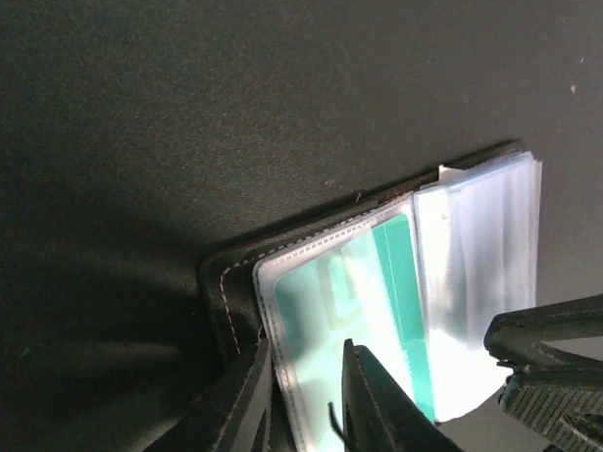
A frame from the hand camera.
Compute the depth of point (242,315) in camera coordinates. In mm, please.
About 99 millimetres
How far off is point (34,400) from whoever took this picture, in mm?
About 76 millimetres
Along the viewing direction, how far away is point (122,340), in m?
About 0.084 metres
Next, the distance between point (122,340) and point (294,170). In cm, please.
About 6.0 centimetres
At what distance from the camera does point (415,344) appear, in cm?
About 13.5 centimetres
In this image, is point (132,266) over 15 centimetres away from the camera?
No
